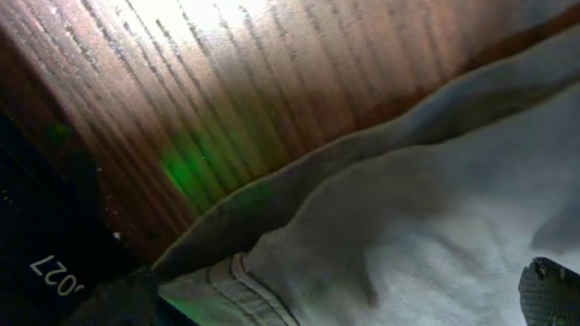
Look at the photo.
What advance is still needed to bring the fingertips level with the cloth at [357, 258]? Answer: 0.012m
